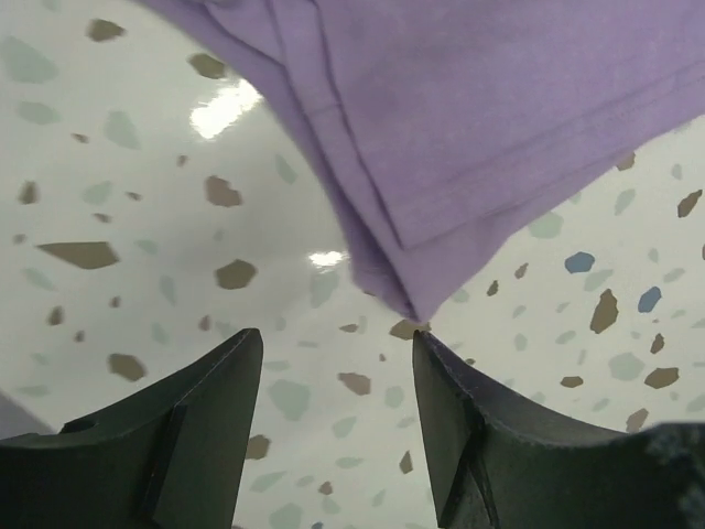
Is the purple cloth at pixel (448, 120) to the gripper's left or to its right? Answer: right
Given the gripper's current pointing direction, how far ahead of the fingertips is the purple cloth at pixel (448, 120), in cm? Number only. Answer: 8.9
